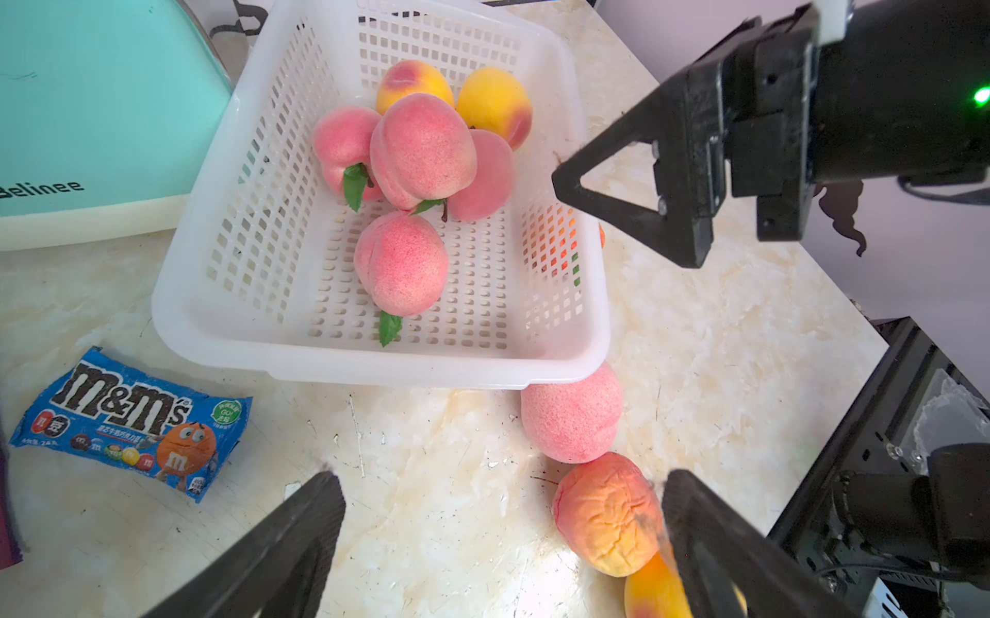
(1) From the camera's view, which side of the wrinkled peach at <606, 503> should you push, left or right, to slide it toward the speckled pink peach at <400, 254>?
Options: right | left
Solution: right
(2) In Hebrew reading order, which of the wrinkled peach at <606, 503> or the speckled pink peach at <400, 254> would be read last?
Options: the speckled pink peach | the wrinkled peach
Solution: the speckled pink peach
